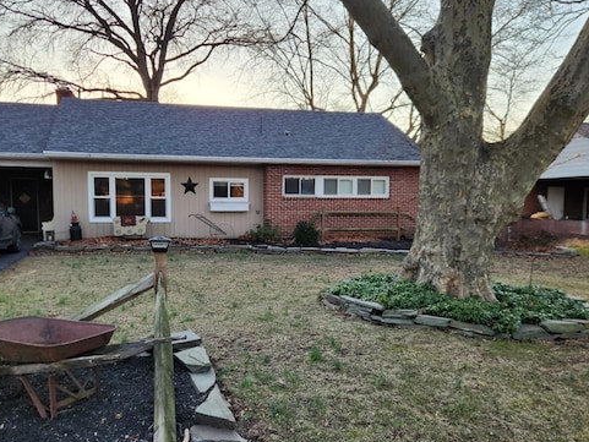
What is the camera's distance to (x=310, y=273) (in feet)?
31.7

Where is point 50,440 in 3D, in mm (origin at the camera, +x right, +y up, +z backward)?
(-1454, -1308, -2551)

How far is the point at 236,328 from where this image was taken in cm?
533

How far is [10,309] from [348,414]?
5.02 meters

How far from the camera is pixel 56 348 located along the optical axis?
258 centimetres

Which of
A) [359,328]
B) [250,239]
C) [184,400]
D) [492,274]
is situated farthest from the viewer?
[250,239]

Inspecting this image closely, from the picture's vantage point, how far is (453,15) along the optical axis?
6.25m

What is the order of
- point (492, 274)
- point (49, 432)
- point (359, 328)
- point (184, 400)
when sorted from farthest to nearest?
point (492, 274) > point (359, 328) > point (184, 400) > point (49, 432)

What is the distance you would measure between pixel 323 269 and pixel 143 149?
7192mm

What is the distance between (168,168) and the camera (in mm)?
14391

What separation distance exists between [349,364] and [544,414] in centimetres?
156

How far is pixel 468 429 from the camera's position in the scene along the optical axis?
10.5ft

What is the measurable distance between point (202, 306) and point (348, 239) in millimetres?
9589

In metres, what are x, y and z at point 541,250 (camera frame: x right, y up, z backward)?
(7.23, -0.90, -14.15)

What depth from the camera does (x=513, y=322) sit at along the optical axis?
5415 mm

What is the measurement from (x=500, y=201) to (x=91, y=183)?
11.7m

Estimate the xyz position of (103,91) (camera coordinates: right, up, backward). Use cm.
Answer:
(-1041, 704, -2463)

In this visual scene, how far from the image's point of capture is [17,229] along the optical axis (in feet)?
38.2

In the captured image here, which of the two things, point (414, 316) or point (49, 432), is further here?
point (414, 316)

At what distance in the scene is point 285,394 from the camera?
11.7 feet

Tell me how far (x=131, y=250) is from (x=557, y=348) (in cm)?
1053

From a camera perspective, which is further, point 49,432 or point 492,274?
point 492,274

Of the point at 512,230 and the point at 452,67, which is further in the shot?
the point at 512,230
